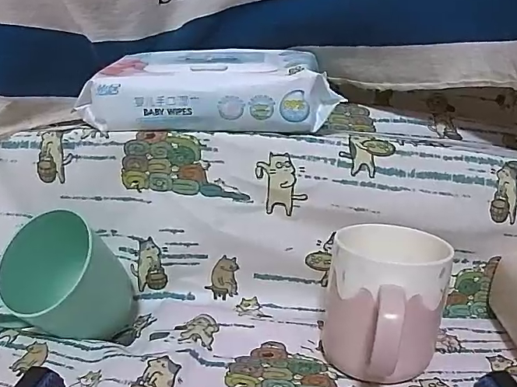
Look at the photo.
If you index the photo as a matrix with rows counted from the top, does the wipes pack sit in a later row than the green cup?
No

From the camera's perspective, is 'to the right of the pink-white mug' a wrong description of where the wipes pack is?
Yes

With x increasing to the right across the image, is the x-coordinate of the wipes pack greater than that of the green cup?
Yes

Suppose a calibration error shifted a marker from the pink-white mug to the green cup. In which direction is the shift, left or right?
Left

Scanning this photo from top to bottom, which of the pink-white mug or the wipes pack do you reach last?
The pink-white mug

